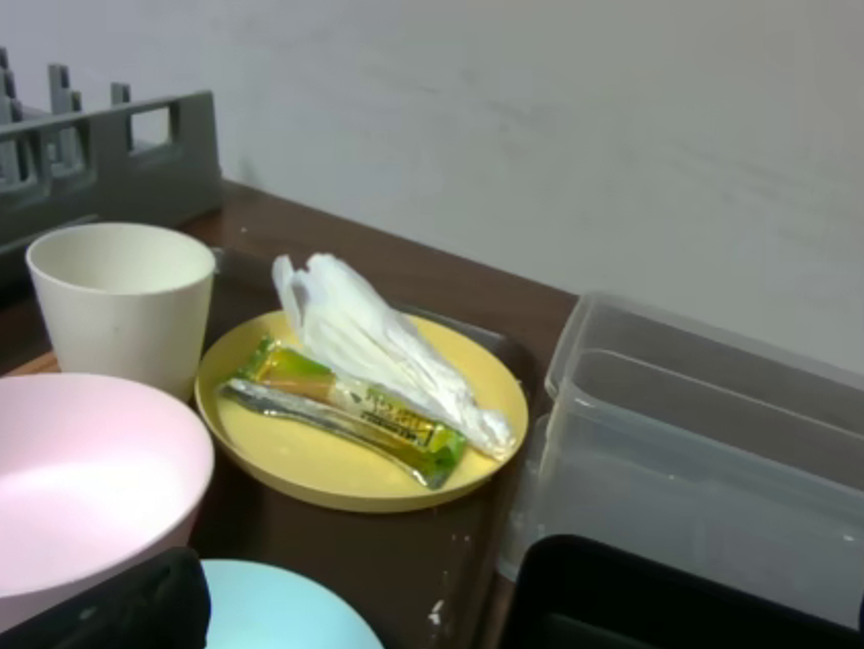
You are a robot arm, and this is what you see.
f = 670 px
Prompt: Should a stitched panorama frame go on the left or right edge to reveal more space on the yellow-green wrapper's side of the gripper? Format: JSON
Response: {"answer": "left"}

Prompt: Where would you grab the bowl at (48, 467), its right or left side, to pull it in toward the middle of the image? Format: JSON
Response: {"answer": "right"}

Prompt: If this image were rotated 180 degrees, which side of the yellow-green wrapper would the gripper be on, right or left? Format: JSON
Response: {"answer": "left"}

